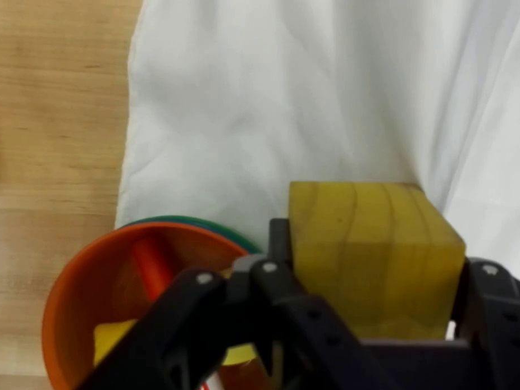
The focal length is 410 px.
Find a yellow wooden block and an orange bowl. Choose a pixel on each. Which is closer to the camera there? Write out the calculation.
Yellow wooden block: at (379, 248), depth ≈ 13.0 cm
Orange bowl: at (97, 295), depth ≈ 21.3 cm
Compare the depths: 13.0 < 21.3
Answer: yellow wooden block
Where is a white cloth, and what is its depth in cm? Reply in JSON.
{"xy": [282, 58], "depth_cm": 23.3}
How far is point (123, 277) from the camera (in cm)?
22.4
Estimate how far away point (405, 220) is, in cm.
14.3
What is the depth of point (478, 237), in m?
0.252
